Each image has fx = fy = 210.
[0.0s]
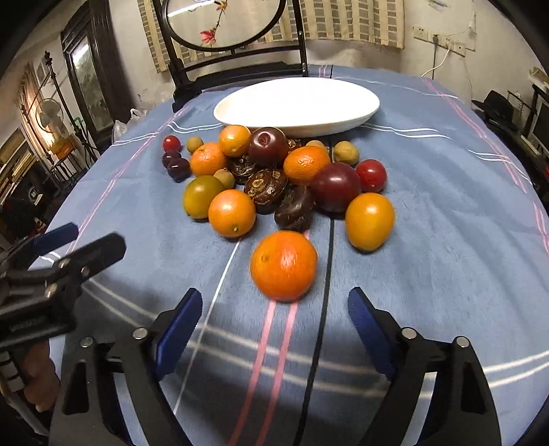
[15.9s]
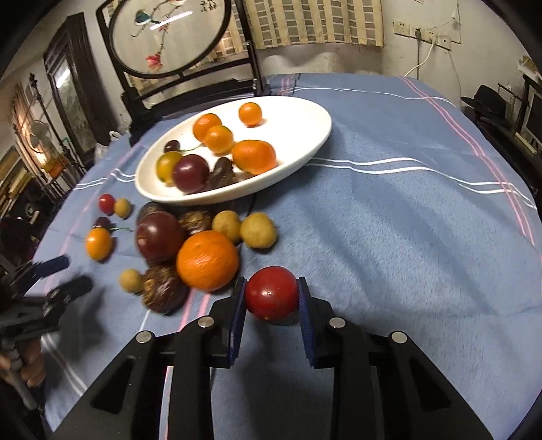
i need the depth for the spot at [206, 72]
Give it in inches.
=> 13.2 in.
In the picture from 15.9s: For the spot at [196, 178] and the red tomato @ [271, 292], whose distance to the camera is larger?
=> The spot at [196, 178].
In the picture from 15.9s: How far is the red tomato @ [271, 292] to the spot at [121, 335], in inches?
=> 5.7 in.
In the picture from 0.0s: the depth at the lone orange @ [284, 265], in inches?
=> 4.5 in.
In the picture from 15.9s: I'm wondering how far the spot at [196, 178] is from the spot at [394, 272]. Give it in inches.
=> 7.2 in.
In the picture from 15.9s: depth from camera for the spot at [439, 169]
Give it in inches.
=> 6.7 in.
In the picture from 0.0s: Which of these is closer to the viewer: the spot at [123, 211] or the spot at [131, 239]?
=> The spot at [131, 239].
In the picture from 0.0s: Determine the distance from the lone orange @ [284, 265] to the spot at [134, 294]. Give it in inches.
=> 5.4 in.
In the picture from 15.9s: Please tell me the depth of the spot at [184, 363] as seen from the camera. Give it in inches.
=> 2.0 in.
